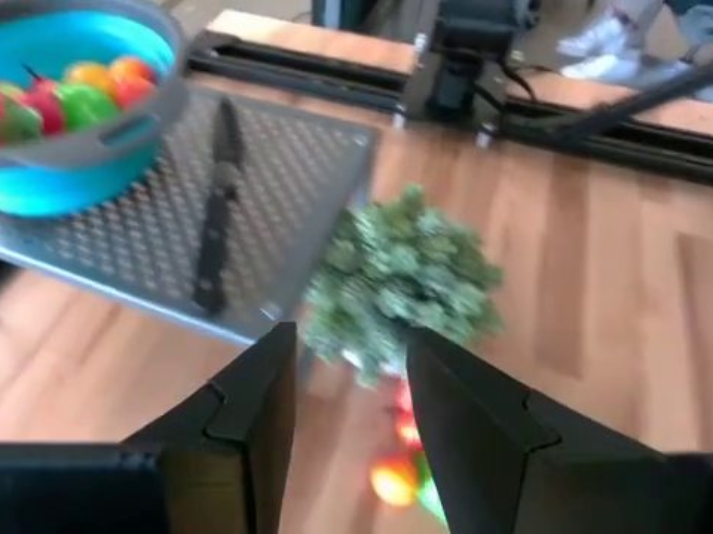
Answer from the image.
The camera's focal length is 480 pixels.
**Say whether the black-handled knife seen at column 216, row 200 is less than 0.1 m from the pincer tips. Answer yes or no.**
No.

